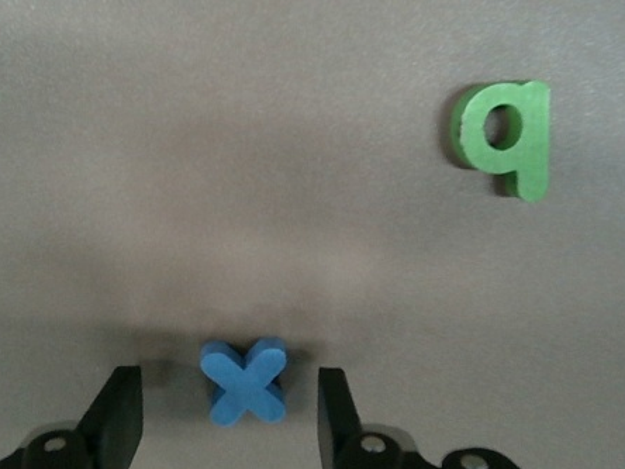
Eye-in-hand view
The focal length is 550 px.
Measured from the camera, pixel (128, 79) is 5.3 inches away.
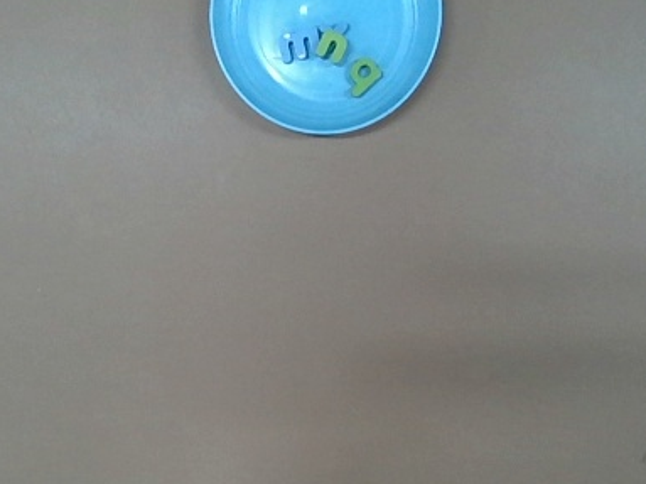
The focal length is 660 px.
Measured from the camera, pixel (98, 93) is 23.6 inches away.
